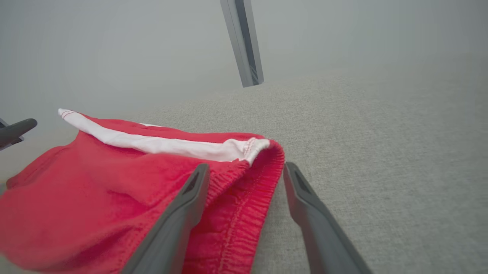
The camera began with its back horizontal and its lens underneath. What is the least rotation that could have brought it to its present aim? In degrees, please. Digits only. 54
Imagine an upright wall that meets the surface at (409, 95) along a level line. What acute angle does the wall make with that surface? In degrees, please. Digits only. 90
